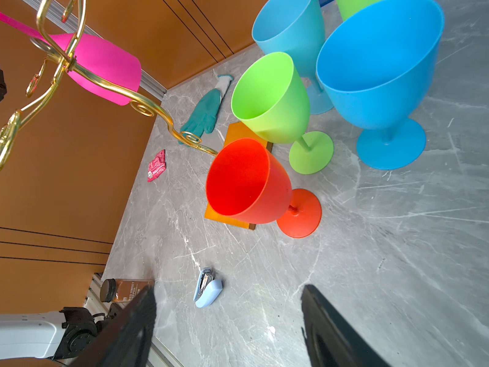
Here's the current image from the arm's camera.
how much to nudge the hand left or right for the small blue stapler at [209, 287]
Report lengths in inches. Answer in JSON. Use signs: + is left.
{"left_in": 1.2}

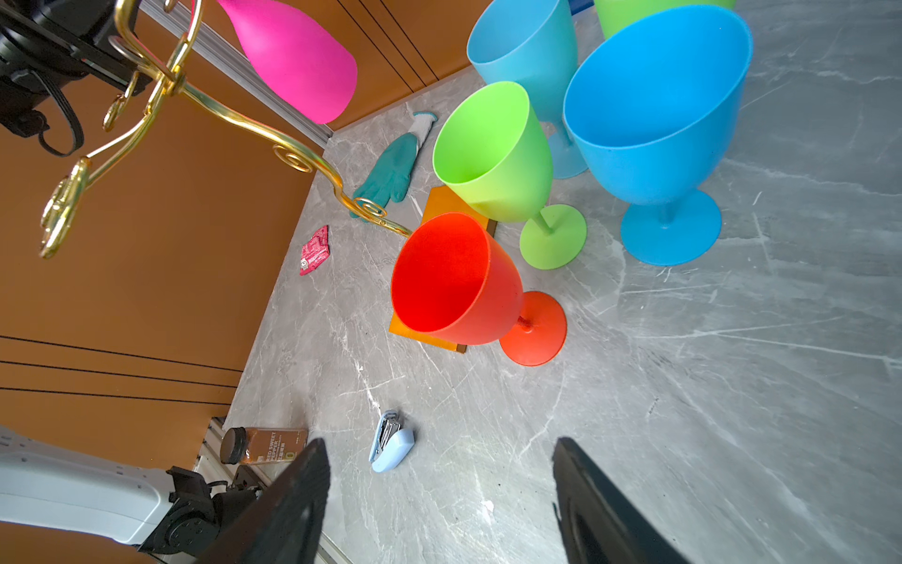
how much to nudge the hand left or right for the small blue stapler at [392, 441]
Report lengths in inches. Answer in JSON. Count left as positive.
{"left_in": 2.0}

